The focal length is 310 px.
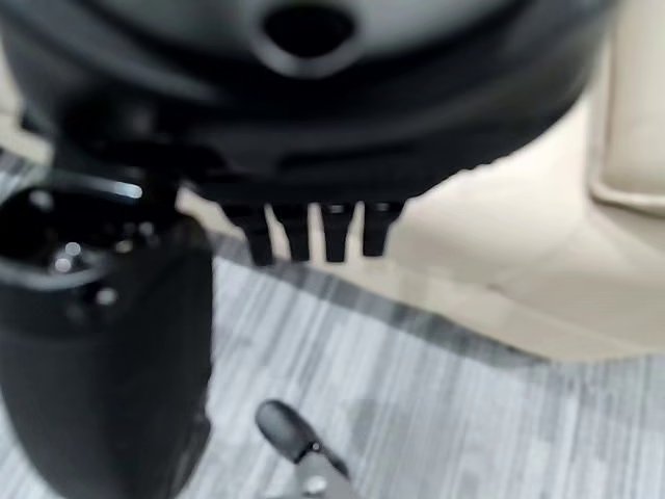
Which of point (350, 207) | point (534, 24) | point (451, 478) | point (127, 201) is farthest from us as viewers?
point (451, 478)

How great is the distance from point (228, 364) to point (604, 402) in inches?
33.41

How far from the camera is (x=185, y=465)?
0.129m

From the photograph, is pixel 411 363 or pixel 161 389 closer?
pixel 161 389

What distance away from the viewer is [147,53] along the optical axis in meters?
0.042

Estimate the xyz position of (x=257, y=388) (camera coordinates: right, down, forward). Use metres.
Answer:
(-0.158, 0.272, 0.662)

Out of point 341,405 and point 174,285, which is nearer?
point 174,285

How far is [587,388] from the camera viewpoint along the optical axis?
0.707 meters

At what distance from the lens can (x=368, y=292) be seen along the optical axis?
0.731 metres

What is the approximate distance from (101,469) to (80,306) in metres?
0.070

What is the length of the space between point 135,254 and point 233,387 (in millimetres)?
672

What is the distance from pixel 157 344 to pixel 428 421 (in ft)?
2.372

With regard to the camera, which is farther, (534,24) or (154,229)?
(154,229)

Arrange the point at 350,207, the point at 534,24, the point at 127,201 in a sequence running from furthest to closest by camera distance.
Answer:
the point at 350,207
the point at 127,201
the point at 534,24

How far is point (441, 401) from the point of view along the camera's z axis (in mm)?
687

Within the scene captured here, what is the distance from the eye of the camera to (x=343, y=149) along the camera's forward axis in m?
0.057

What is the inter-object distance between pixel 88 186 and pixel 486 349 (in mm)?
806

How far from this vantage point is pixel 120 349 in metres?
0.071

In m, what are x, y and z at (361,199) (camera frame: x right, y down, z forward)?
(0.007, -0.015, 0.077)

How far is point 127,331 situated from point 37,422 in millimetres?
46

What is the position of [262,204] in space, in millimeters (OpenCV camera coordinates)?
(-18, -14, 80)

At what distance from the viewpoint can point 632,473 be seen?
2.142ft

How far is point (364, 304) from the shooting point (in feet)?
2.379
